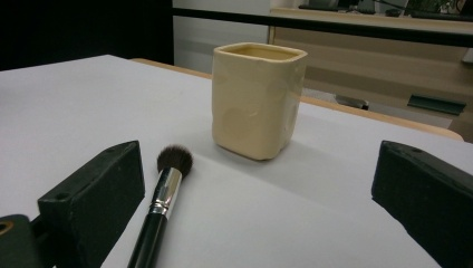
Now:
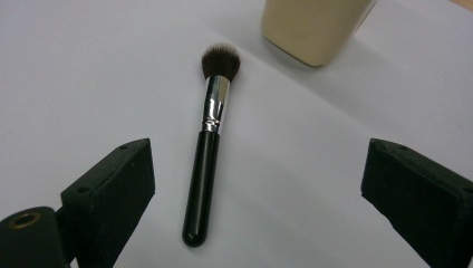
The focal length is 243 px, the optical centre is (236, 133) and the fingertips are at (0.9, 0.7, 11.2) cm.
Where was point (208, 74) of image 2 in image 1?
[161, 168]
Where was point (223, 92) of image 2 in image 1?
[175, 181]
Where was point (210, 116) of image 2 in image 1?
[159, 199]
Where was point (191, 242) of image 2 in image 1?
out of view
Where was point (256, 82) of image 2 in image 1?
[208, 176]
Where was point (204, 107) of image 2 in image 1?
[154, 193]
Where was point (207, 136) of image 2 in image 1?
[153, 218]
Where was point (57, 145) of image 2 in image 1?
out of view
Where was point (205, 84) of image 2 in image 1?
[158, 176]
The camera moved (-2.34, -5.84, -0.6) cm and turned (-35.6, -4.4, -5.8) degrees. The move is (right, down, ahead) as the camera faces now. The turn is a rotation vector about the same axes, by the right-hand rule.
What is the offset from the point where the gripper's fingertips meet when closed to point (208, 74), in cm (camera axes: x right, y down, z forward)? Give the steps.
Match in image 1: (161, 168)
Lens distortion: small
With the camera's turn undone = (161, 168) rotated by (35.6, 4.4, 5.8) degrees = (179, 0)
Disparity in y = 0 - 74 = -74 px
Pixels from centre = 0 - 133 = -133 px
Depth = (focal length * move down - pixels from centre * move ahead) / disparity = (243 * (-5.84) - (-133) * (-0.6)) / (-74) = (-1419.12 - 79.8) / (-74) = -1498.92 / (-74) = 20.3 cm
Right of the camera = (x - centre x) * depth / focal length = (208 - 236) * 20.3 / 243 = -2.3 cm
Down from the camera = (y - centre y) * depth / focal length = (74 - 133) * 20.3 / 243 = -4.9 cm
From the fingertips = (right, down, depth) - fingertips = (-2.3, -4.9, 20.3) - (0.9, 0.7, 11.2) = (-3.2, -5.6, 9.1) cm
If I closed now, would that point be between the fingertips? no
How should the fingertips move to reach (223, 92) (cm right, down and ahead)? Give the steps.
Match in image 1: (175, 181)
Lens distortion: small
With the camera's turn undone = (175, 181) rotated by (35.6, 4.4, 5.8) degrees = (194, 17)
Disparity in y = 17 - 92 = -75 px
Pixels from centre = 17 - 133 = -116 px
Depth = (focal length * move down - pixels from centre * move ahead) / disparity = (243 * (-5.84) - (-116) * (-0.6)) / (-75) = (-1419.12 - 69.6) / (-75) = -1488.72 / (-75) = 19.8 cm
Right of the camera = (x - centre x) * depth / focal length = (223 - 236) * 19.8 / 243 = -1.1 cm
Down from the camera = (y - centre y) * depth / focal length = (92 - 133) * 19.8 / 243 = -3.3 cm
From the fingertips = (right, down, depth) - fingertips = (-1.1, -3.3, 19.8) - (0.9, 0.7, 11.2) = (-2.0, -4.0, 8.6) cm
If I closed now, would that point be between the fingertips? no
